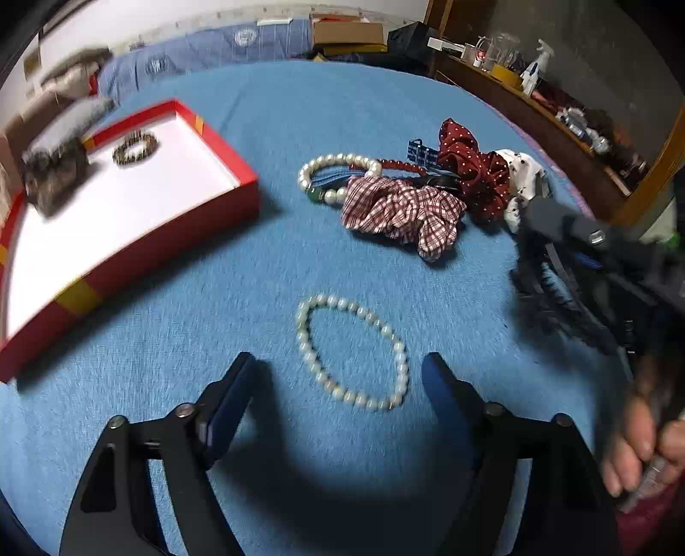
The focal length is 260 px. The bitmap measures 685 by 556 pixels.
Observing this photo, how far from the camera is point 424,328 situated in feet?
0.469

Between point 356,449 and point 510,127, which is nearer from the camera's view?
point 356,449

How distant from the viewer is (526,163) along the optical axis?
15.5 centimetres

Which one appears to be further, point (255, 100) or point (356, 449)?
point (255, 100)

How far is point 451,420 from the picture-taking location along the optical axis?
0.078 m

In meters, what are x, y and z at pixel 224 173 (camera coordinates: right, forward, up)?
(-0.094, 0.184, 0.092)

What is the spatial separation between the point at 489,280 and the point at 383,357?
10.4 centimetres

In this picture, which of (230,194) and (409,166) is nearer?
(230,194)

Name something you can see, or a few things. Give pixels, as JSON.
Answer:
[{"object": "white pearl-bead bracelet", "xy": [350, 350]}]

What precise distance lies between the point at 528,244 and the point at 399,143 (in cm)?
20.0

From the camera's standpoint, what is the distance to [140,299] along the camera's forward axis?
0.412 feet

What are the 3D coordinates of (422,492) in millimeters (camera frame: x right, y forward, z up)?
(40, 94, -101)

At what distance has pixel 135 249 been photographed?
0.115 m

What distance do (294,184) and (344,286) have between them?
9.7 cm

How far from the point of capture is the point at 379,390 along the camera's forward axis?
0.121 meters

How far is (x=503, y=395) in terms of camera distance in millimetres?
125

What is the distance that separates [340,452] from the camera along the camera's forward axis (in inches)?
4.06

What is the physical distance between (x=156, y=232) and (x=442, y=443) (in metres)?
0.190
